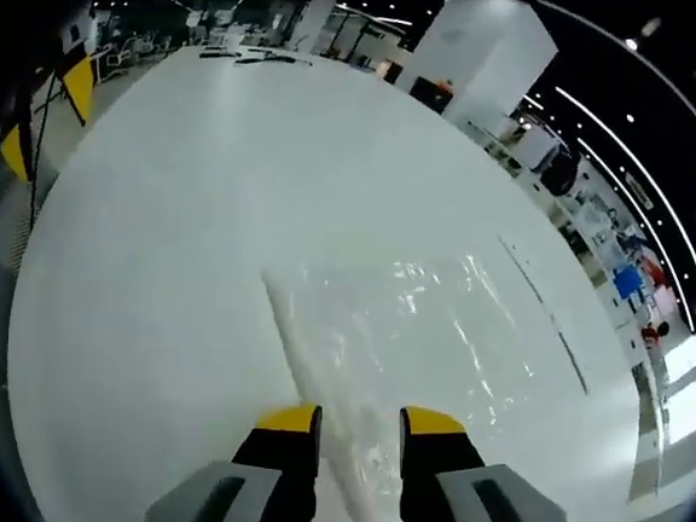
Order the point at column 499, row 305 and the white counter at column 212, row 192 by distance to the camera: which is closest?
The white counter at column 212, row 192
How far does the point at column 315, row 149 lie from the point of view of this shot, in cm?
31.2 centimetres
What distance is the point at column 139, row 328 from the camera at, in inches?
4.4 inches
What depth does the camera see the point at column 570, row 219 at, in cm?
150.6 centimetres
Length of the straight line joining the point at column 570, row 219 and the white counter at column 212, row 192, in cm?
237.5 centimetres
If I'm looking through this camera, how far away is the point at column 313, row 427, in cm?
7.9 centimetres
